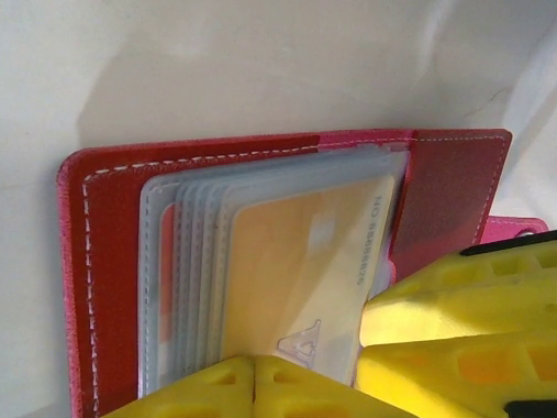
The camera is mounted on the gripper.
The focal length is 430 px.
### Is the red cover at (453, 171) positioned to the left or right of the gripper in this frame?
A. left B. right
B

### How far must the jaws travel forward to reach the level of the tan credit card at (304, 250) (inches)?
0.4 inches

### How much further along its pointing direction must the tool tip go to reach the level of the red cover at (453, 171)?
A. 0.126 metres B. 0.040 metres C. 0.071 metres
C

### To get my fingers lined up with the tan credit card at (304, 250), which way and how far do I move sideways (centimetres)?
right: 1.1 centimetres

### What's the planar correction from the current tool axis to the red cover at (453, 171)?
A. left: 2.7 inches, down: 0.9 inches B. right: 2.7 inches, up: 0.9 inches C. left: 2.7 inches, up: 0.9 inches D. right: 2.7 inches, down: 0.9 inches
B

